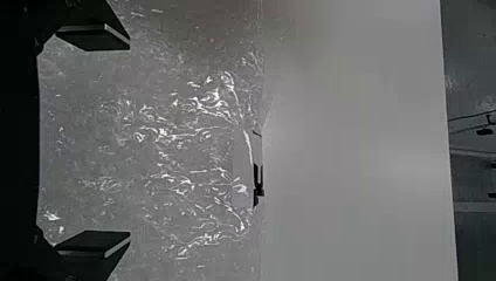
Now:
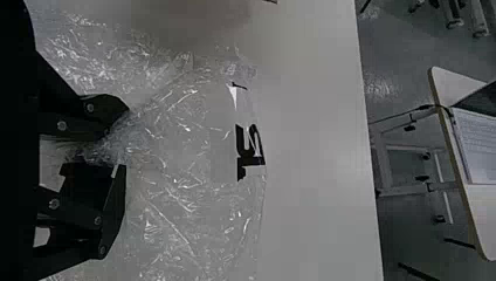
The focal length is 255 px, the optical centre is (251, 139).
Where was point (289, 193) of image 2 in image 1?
[336, 227]
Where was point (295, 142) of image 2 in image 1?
[348, 154]
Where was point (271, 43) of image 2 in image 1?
[322, 18]
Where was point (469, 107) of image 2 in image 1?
out of view
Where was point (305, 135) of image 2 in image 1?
[363, 145]
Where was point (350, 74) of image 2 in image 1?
[430, 61]
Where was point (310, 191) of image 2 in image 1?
[366, 225]
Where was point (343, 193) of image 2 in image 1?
[413, 230]
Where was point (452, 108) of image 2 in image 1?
out of view
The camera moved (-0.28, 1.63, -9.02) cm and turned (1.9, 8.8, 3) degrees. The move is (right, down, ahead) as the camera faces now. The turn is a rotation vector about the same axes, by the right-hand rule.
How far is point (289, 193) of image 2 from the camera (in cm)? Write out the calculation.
In image 1: (336, 227)
Lens distortion: small
Corrected for the turn = (336, 227) rotated by (-1.9, -8.8, -3) degrees = (300, 229)
Parallax in y = 229 - 193 = 36 px
Pixels from centre = 229 - 139 = 90 px
Depth = (focal length * move down - pixels from centre * move ahead) / parallax = (255 * 1.63 - 90 * (-9.02)) / 36 = (415.65 - (-811.8)) / 36 = 1227.45 / 36 = 34.1 cm
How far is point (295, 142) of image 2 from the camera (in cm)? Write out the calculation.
In image 1: (348, 154)
Lens distortion: small
Corrected for the turn = (348, 154) rotated by (-1.9, -8.8, -3) degrees = (306, 158)
Parallax in y = 158 - 142 = 16 px
Pixels from centre = 158 - 139 = 19 px
Depth = (focal length * move down - pixels from centre * move ahead) / parallax = (255 * 1.63 - 19 * (-9.02)) / 16 = (415.65 - (-171.38)) / 16 = 587.03 / 16 = 36.7 cm
